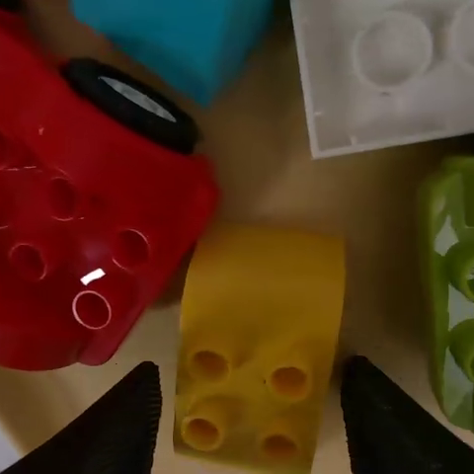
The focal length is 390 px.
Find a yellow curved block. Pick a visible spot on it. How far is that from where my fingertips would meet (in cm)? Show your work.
Where the fingertips would meet: at (252, 380), depth ≈ 9.5 cm
Yellow curved block: at (262, 297), depth ≈ 7.5 cm
Forward = object depth − fingertip depth = 7.5 − 9.5 = -2.0 cm
Right of the fingertips ≈ 0.2 cm
Down from the fingertips ≈ -2.3 cm
Straight-line distance = √(forward² + right² + down²) = √((-2.0)² + 0.2² + (-2.3)²) = 3.1 cm
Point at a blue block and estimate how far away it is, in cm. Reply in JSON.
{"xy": [194, 40], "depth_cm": 6.1}
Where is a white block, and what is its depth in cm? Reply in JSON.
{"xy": [420, 69], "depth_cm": 5.8}
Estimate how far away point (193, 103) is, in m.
0.08
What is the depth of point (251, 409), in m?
0.08
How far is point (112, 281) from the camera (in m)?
0.07
